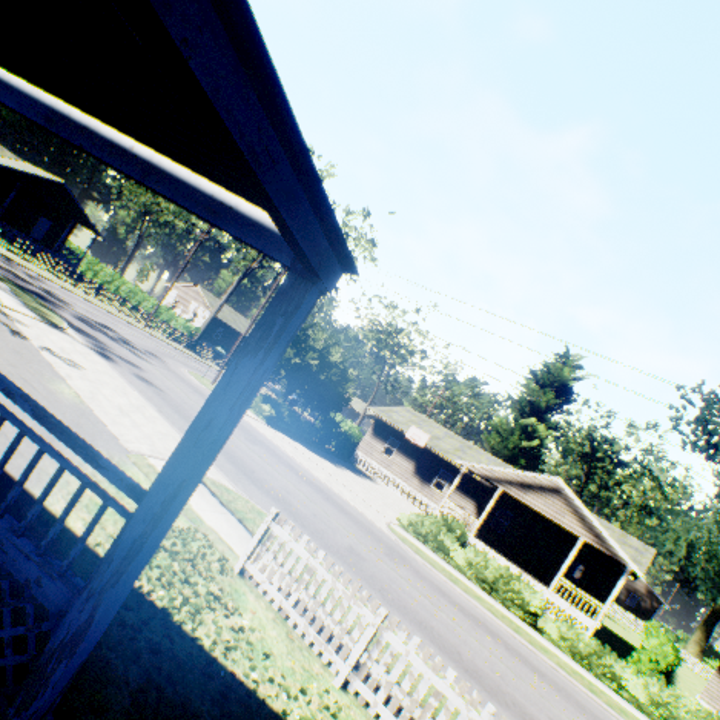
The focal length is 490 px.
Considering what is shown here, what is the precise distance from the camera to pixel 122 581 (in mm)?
3487

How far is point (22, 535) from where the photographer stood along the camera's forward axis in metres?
3.82

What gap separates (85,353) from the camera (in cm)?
1693

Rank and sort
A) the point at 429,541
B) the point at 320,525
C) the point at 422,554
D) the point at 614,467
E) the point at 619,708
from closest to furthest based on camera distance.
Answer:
the point at 320,525
the point at 619,708
the point at 422,554
the point at 429,541
the point at 614,467

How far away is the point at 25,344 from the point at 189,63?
14.8 meters

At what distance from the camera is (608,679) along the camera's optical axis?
18.2 m

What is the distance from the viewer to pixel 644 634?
25.4 metres

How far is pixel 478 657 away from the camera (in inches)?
476

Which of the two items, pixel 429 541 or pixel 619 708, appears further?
pixel 429 541

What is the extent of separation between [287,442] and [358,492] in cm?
486

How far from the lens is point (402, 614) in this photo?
38.3 ft

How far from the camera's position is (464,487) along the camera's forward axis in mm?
36019

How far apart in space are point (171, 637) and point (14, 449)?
9.89ft

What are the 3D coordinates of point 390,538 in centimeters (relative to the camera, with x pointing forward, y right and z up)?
(1970, 122, -729)

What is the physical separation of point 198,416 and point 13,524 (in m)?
2.05

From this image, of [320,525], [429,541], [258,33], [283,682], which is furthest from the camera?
[429,541]

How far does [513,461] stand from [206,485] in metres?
40.8

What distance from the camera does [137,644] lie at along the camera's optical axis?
510 cm

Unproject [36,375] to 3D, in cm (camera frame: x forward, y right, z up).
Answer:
(1155, -797, -40)

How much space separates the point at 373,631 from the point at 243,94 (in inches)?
275

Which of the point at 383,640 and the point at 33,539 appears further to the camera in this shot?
the point at 383,640

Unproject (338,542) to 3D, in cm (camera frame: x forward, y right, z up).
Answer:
(1420, -65, -543)
